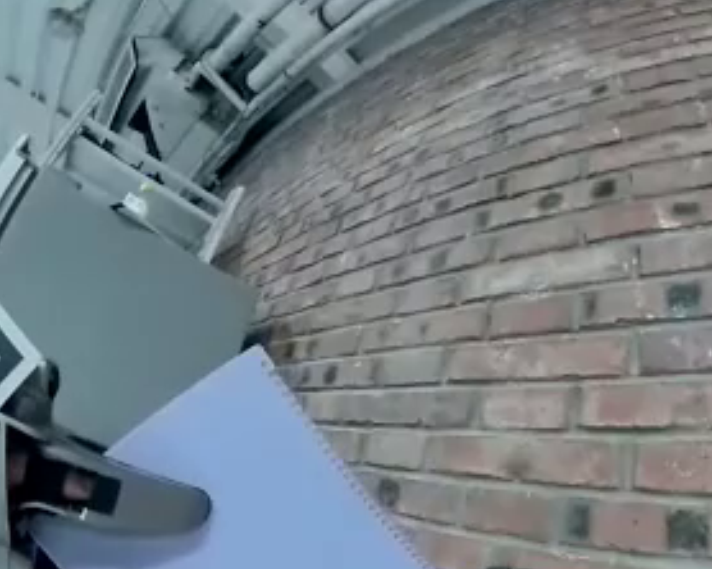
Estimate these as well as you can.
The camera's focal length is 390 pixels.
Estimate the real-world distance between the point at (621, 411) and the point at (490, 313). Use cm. 21.8 cm
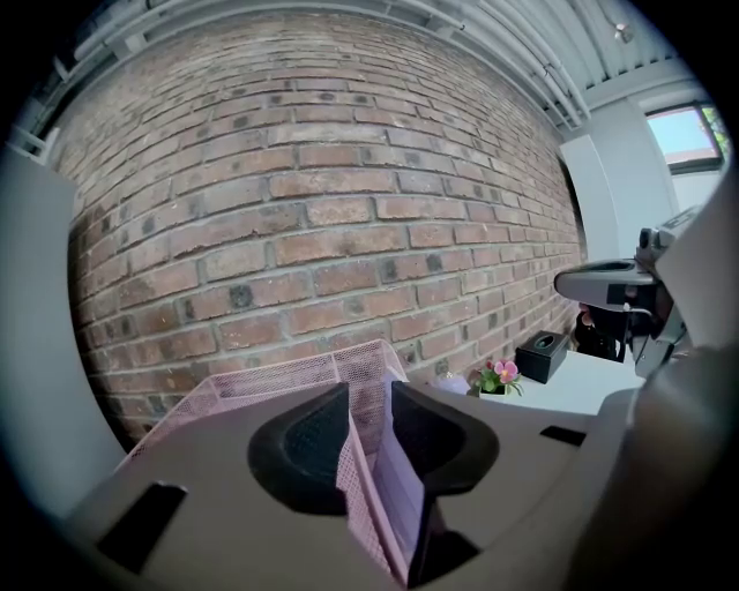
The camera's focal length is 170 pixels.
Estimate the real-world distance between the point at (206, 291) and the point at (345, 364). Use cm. 27.2 cm
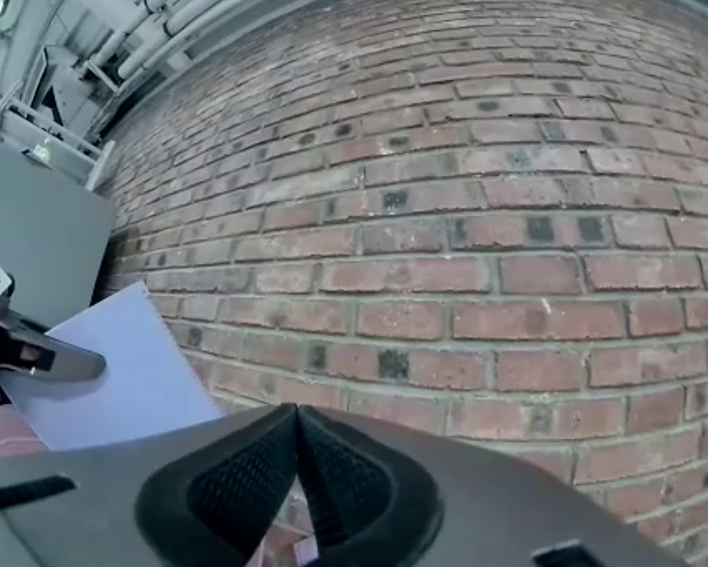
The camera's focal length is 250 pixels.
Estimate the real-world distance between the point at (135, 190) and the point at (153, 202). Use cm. 22.4 cm
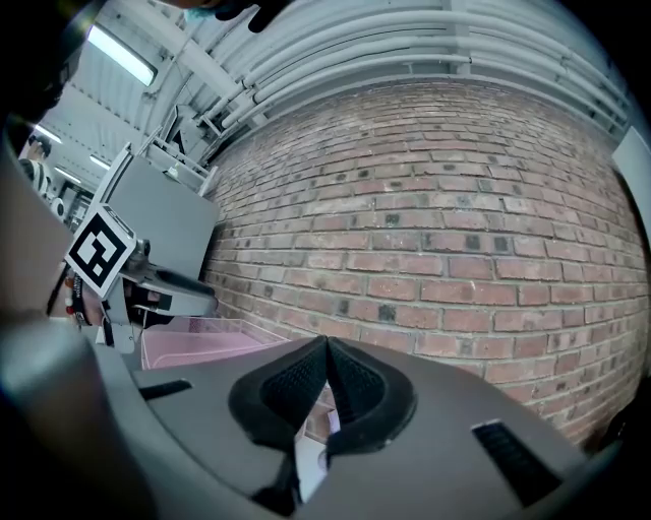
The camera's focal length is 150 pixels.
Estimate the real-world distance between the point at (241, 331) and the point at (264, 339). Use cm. 12.4 cm
